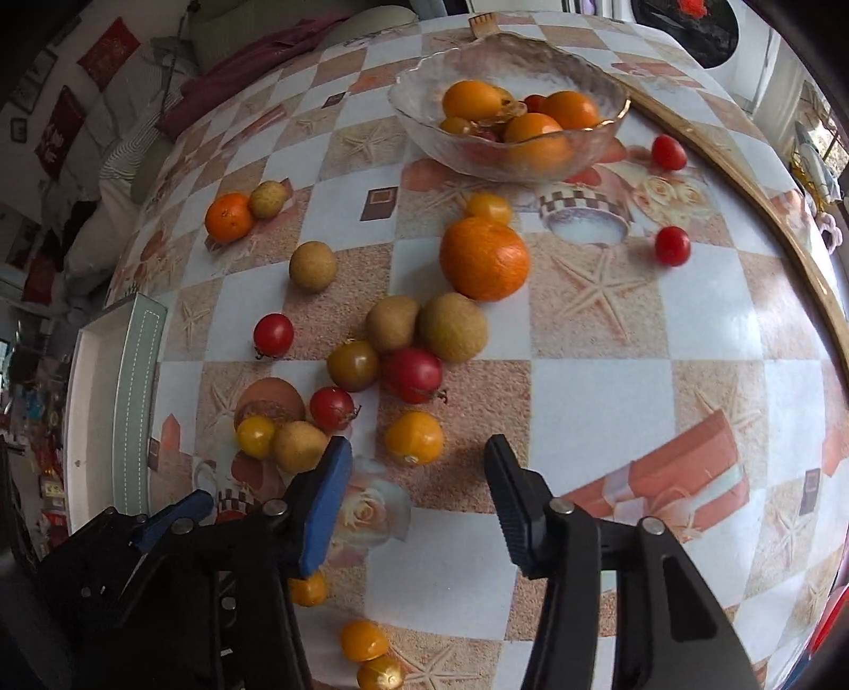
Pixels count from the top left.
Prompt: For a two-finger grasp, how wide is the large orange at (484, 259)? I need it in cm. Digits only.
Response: 3.5

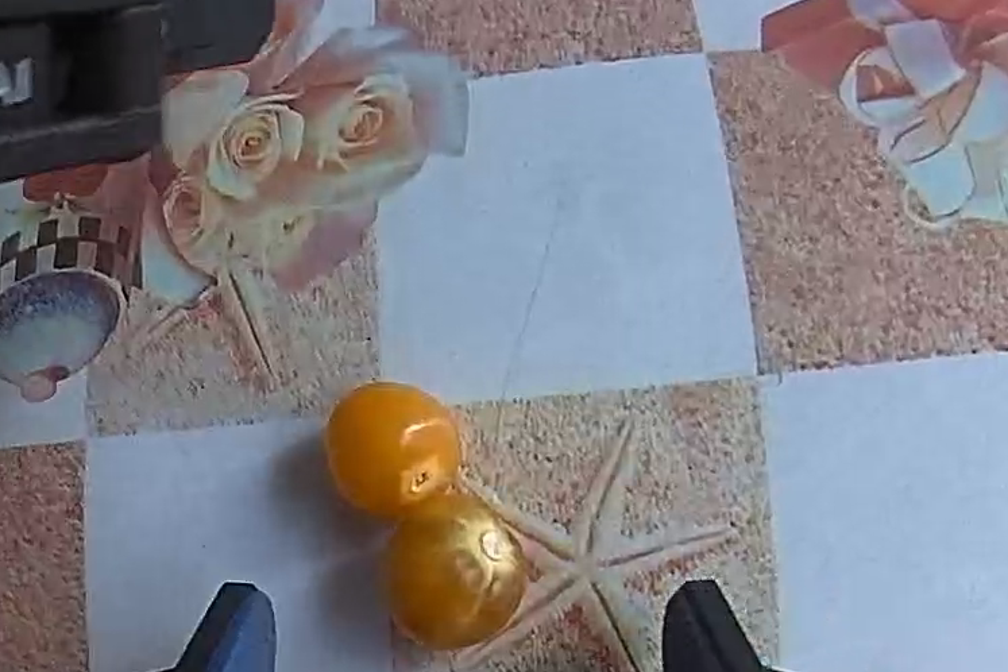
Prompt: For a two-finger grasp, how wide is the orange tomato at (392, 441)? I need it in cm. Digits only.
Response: 2.1

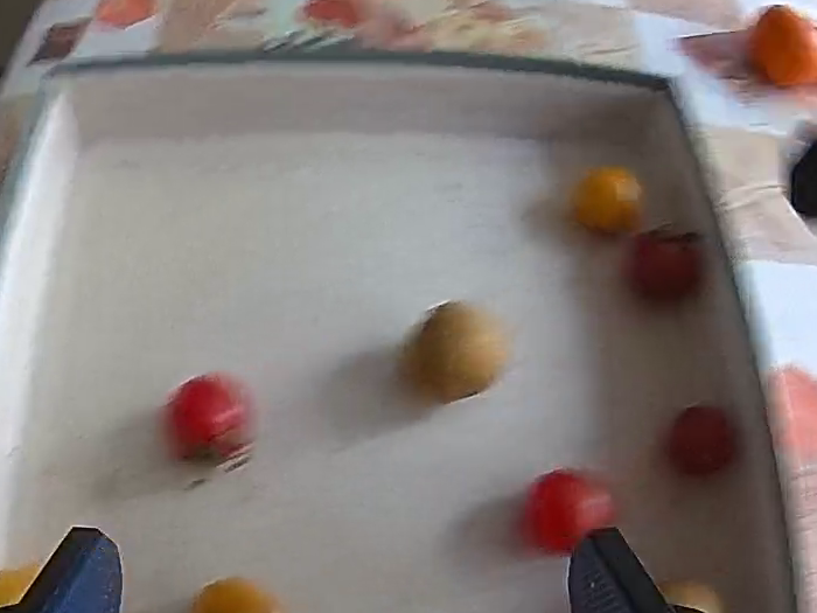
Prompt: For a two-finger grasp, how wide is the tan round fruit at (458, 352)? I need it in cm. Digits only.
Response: 2.4

